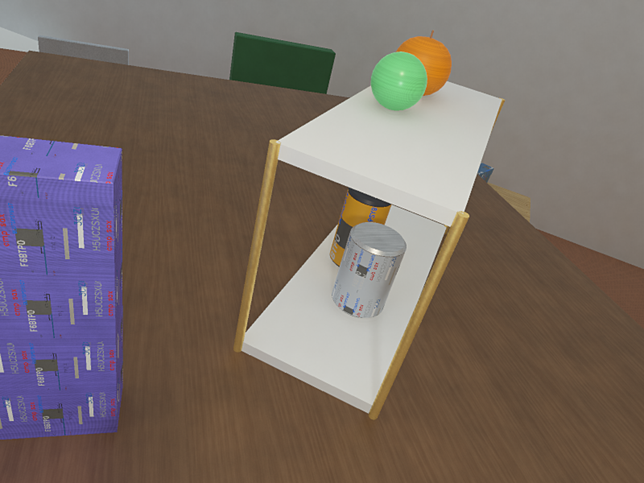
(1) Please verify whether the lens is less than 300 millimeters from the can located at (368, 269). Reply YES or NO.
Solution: NO
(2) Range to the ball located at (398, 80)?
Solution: 542 millimeters
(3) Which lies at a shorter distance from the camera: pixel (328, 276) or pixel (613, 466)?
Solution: Pixel (613, 466)
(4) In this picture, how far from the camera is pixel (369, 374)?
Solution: 559 millimeters
